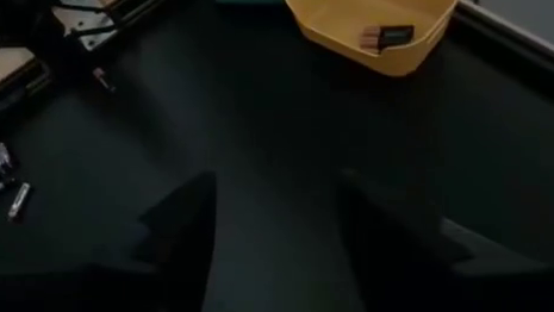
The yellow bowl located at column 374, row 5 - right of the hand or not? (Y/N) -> Y
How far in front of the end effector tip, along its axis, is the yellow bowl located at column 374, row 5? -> 35.2 cm
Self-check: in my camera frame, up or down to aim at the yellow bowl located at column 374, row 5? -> Up
